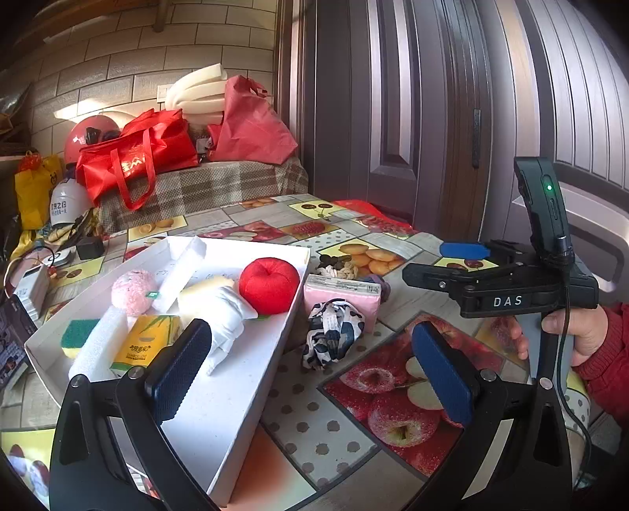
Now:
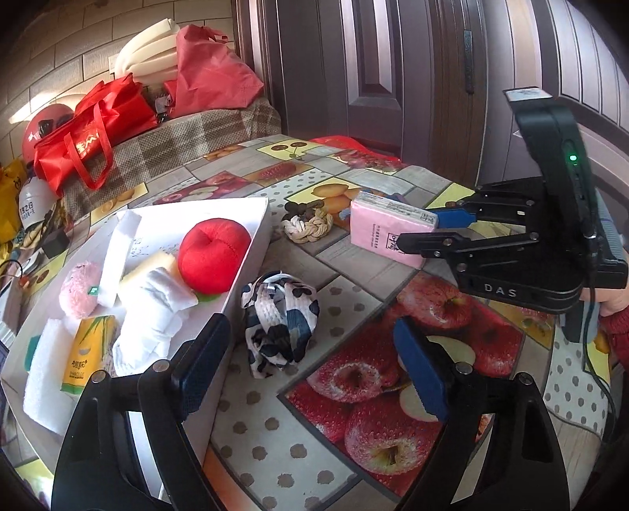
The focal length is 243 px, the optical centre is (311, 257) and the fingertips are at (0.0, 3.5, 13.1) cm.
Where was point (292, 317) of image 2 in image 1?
[345, 327]
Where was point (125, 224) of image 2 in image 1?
[196, 246]
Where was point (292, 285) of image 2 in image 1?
[350, 309]
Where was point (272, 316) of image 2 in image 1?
[332, 323]
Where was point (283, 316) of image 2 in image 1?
[339, 325]
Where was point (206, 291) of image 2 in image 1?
[263, 310]
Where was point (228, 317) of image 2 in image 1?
[287, 328]
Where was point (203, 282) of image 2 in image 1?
[264, 302]
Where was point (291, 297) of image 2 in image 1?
[348, 315]
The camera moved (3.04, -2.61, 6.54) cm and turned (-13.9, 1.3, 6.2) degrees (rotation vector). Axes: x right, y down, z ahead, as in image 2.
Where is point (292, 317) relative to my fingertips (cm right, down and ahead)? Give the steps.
In image 1: (345, 327)
Lens distortion: small
With the camera's turn undone = (345, 327) rotated by (13.9, -1.3, -6.2) degrees = (342, 263)
Parallax in y = 263 - 317 = -54 px
Pixels from centre = 263 - 257 = 6 px
Depth = (focal length * move down - pixels from centre * move ahead) / parallax = (243 * (-2.61) - 6 * 6.54) / (-54) = (-634.23 - 39.24) / (-54) = -673.47 / (-54) = 12.5 cm
Right of the camera = (x - centre x) * depth / focal length = (292 - 311) * 12.5 / 243 = -1.0 cm
Down from the camera = (y - centre y) * depth / focal length = (317 - 257) * 12.5 / 243 = 3.1 cm
Offset = (right, down, depth) - fingertips = (-1.0, 3.1, 12.5) - (0.0, 3.5, 13.1) = (-1.0, -0.4, -0.6) cm
Between the fingers? yes
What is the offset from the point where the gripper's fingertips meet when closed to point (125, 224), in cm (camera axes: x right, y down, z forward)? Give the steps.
In image 1: (196, 246)
Lens distortion: too large to triangulate
Estimated depth ~ 16.4 cm
Right of the camera ~ -16.2 cm
Down from the camera ~ -2.9 cm
Offset = (right, down, depth) - fingertips = (-16.2, -2.9, 16.4) - (0.0, 3.5, 13.1) = (-16.2, -6.4, 3.3) cm
Between the fingers? no
